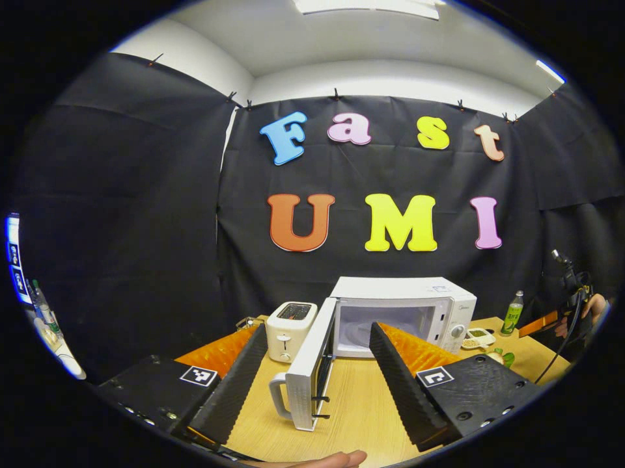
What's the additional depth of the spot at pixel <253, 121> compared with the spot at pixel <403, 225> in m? around 0.181 m
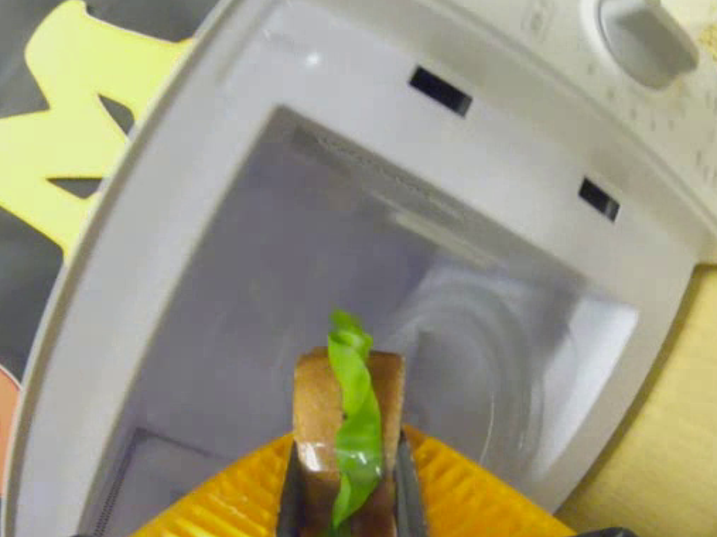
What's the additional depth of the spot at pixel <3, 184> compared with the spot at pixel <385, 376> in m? around 0.292 m
